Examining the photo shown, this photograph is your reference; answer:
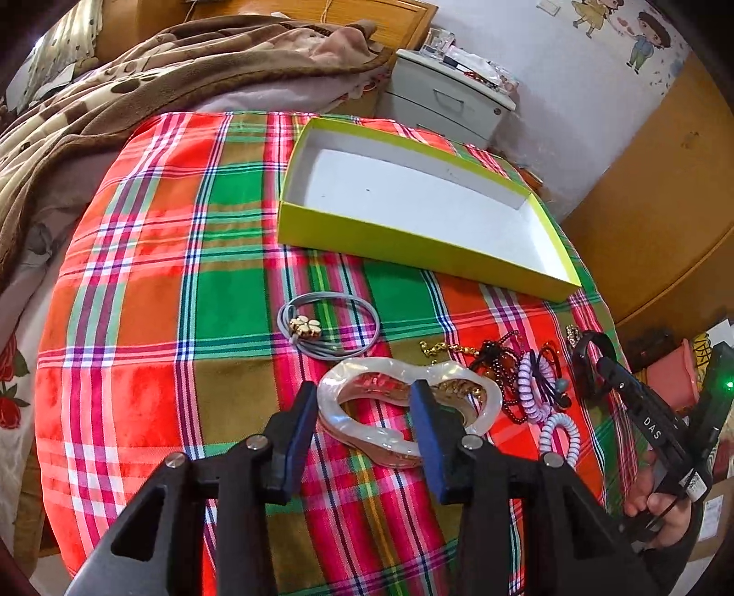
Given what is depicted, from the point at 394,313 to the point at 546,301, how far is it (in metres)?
0.177

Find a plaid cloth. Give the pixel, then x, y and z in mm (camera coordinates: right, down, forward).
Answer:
(152, 239), at (-145, -53, 150)

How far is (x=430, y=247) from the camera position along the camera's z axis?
178 millimetres

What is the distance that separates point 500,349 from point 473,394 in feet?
0.205

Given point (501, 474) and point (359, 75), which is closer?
point (501, 474)

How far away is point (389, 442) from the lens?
0.379 ft

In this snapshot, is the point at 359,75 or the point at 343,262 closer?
the point at 343,262

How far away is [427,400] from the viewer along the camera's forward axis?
0.097 m

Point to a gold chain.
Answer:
(465, 350)

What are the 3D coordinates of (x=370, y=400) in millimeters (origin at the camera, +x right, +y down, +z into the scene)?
(4, 45, 147)

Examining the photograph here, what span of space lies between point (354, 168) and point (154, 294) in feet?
0.660

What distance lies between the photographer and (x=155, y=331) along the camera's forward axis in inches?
4.95

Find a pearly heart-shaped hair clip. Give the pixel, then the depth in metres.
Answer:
(367,404), 0.146 metres

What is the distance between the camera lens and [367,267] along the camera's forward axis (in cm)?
19.0

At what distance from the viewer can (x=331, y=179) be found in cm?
22.4

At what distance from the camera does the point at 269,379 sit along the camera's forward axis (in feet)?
0.444

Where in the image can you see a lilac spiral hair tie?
(535, 390)

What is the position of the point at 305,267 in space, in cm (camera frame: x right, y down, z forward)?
(-3.6, -3.0, 17.5)

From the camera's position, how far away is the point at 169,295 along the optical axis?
0.454 feet

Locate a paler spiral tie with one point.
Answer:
[560, 436]

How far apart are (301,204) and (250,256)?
0.199ft

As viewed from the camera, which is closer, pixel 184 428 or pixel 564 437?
pixel 184 428
